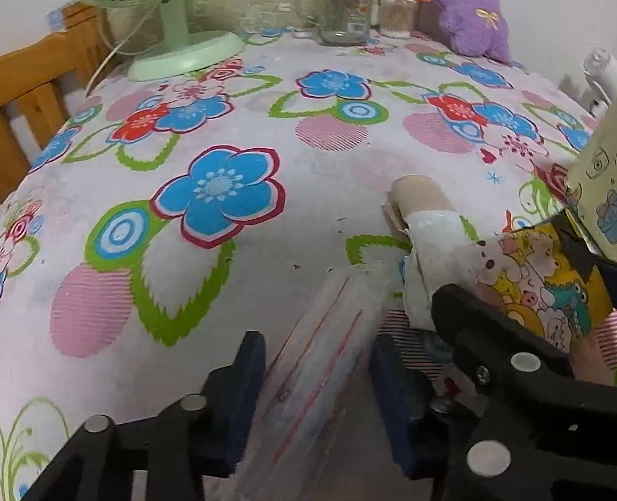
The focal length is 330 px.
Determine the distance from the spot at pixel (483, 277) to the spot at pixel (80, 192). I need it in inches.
10.1in.
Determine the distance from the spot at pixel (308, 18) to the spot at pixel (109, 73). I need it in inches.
13.5in.
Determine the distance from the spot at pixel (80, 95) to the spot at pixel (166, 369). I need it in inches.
24.0in.
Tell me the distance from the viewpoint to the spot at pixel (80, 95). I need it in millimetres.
464mm.
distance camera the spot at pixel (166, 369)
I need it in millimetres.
123mm.
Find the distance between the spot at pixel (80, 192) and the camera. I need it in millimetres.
202mm.
